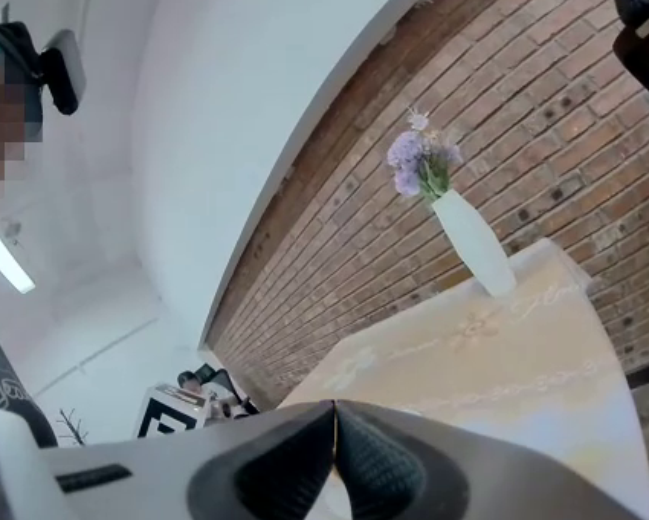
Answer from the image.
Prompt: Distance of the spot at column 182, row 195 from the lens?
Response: 54.5 inches.

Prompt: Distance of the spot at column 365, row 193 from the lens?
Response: 32.1 inches.

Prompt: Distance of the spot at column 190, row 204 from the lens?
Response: 53.6 inches.

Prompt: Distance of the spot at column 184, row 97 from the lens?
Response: 40.8 inches.

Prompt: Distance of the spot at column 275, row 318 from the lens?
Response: 59.3 inches.

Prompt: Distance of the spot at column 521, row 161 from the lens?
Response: 19.3 inches.

